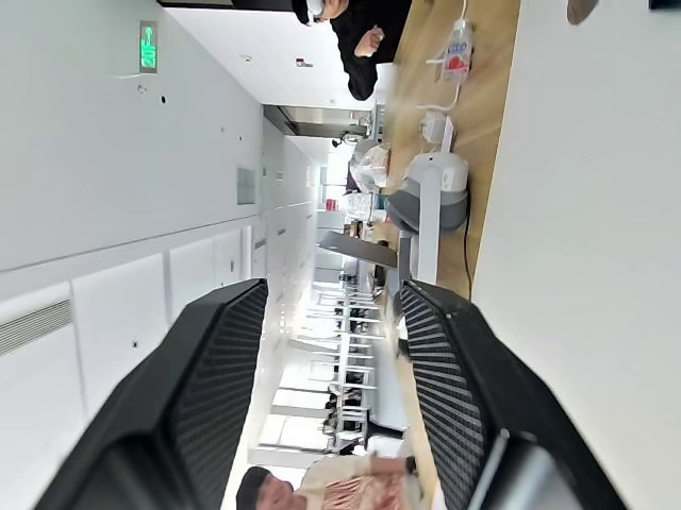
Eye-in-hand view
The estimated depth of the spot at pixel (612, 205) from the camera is 21.9 cm.
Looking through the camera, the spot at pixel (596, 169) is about 23.6 cm away.
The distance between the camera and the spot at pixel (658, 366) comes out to 17.7 cm.
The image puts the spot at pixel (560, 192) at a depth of 27.5 cm.
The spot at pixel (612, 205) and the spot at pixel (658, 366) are 10.6 cm apart.
